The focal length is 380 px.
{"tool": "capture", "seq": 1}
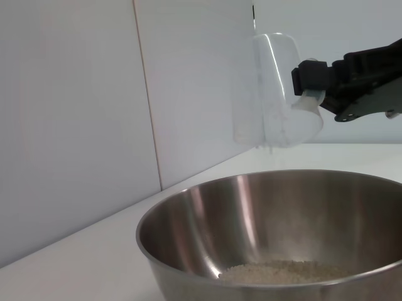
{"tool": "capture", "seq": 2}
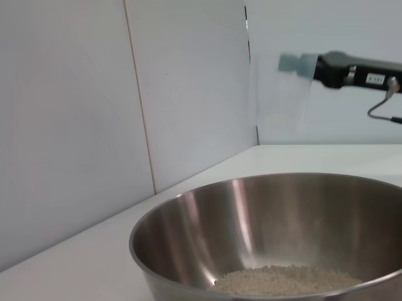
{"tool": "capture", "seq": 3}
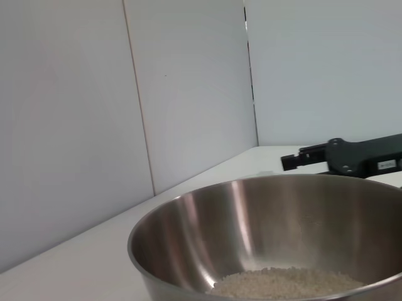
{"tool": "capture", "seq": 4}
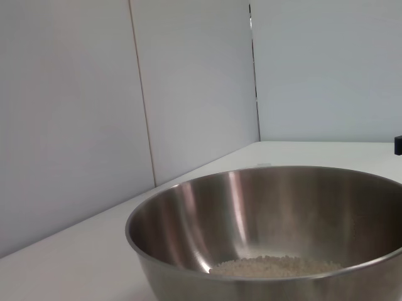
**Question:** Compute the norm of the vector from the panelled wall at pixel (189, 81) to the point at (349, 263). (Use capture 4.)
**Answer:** 49.9 centimetres

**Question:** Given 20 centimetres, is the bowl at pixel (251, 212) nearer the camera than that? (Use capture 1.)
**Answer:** no

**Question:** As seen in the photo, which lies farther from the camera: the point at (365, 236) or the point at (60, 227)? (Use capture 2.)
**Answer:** the point at (60, 227)

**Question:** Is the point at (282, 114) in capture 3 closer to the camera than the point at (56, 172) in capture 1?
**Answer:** no

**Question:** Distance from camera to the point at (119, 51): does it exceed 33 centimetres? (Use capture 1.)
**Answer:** yes

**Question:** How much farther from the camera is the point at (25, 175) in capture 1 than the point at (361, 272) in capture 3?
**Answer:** 17.2 centimetres

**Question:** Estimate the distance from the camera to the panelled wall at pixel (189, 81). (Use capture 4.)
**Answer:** 75.5 centimetres

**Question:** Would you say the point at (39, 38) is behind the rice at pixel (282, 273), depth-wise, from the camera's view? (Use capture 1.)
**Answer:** yes

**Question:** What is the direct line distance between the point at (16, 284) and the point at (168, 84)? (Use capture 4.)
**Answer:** 42.4 centimetres

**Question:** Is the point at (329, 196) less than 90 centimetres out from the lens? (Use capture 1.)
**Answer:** yes

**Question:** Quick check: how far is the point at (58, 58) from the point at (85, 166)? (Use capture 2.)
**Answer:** 15.7 centimetres

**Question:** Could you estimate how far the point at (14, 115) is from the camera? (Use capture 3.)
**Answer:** 48.5 centimetres

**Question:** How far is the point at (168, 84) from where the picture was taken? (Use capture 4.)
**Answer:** 71.2 centimetres

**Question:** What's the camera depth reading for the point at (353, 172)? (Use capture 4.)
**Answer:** 34.3 centimetres

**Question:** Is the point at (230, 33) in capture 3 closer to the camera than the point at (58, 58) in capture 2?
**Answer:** no

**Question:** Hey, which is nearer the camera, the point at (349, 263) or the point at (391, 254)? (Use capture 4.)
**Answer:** the point at (391, 254)

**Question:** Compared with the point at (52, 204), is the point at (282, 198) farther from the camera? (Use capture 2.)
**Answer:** no

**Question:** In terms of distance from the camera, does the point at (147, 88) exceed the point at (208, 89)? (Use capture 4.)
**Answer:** no

